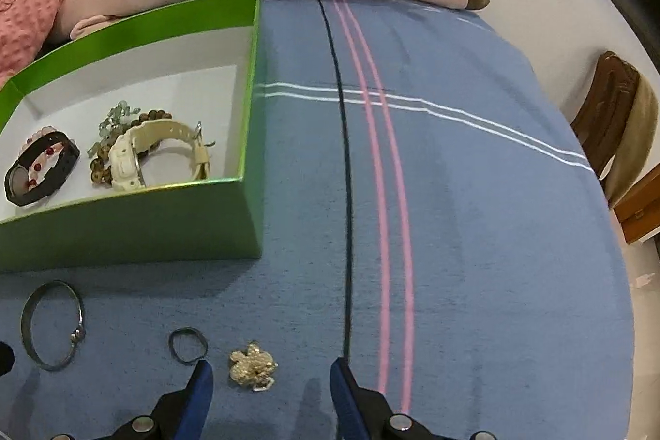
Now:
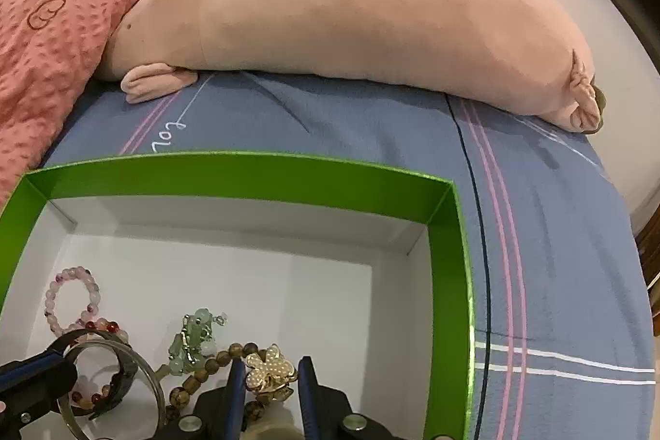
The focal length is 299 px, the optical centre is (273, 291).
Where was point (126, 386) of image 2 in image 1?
[69, 162]
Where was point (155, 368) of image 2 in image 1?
[91, 146]
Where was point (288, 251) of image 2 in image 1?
[180, 72]
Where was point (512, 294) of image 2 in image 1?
[362, 68]
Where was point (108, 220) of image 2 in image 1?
[65, 96]
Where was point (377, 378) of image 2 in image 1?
[240, 108]
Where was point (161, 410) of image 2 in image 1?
[90, 166]
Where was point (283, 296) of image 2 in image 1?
[175, 90]
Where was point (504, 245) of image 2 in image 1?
[353, 49]
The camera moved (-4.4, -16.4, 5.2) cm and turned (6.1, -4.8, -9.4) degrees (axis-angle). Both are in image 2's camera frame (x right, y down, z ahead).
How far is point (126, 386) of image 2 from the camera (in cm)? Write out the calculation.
Match in image 1: (69, 162)
Lens distortion: too large to triangulate
Depth: about 15.6 cm
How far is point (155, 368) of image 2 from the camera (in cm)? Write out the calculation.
Match in image 1: (91, 146)
Lens distortion: too large to triangulate
Depth: about 16.8 cm
